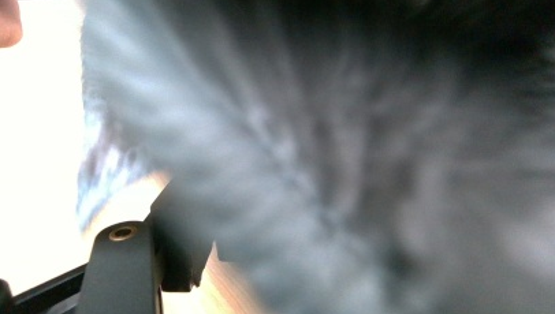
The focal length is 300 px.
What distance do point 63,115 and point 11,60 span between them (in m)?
0.09

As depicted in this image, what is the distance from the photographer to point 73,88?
25.4cm

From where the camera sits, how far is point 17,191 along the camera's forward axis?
18.1 centimetres

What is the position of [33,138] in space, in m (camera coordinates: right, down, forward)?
(-0.175, -0.013, 0.211)

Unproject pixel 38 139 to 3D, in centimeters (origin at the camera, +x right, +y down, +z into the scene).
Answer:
(-17.1, -1.2, 21.1)

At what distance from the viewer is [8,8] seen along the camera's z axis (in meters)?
0.10

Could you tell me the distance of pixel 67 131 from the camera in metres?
0.22

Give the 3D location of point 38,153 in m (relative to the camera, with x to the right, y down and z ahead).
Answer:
(-0.165, -0.002, 0.203)

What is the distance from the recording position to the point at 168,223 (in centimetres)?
6.9

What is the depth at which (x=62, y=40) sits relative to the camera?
30.0 centimetres

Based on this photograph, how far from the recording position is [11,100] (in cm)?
23.1

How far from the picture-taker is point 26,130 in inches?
8.44

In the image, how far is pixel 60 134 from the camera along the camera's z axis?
0.713ft
